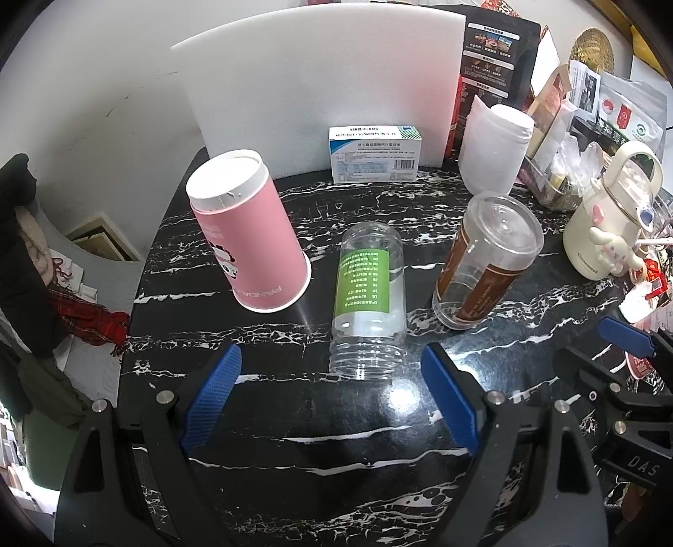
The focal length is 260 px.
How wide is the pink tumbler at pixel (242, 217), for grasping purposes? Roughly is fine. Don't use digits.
seven centimetres

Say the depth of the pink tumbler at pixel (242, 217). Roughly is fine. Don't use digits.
seventeen centimetres

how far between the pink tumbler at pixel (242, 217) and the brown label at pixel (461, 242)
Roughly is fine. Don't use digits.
fifteen centimetres

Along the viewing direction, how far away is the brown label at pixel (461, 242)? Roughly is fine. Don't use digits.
sixteen centimetres

